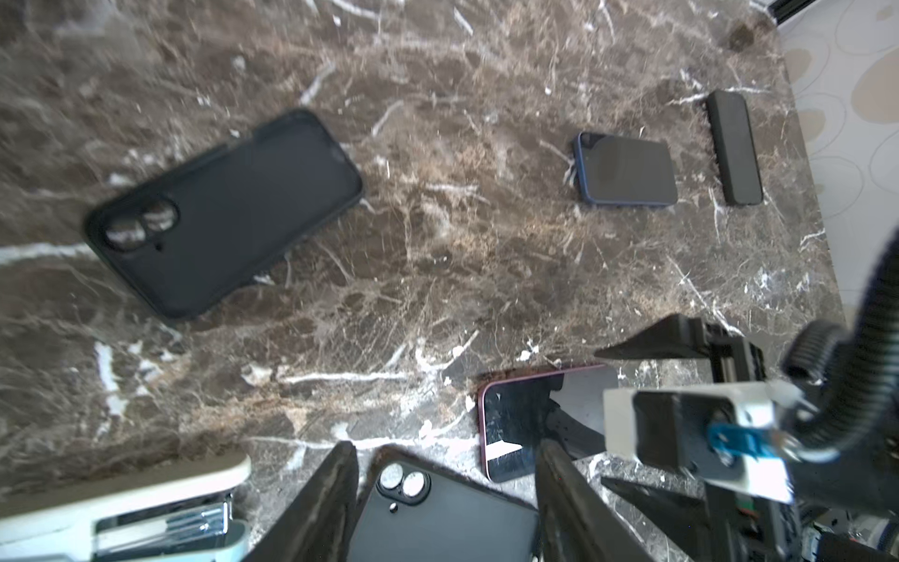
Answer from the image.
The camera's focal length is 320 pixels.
TCP correction for the matte black case seen at x=251, y=200 (centimeters): left 12.7, then up 3.9
Euclidean distance to the red-edged phone seen at x=532, y=408 from fingertips (centimeters): 18.9
claw tip to the blue-edged phone seen at x=625, y=168 distance (centimeters): 35.5
forward gap from the fingertips along the gripper's pointing direction to the matte black case seen at x=251, y=200 (centimeters): 15.0
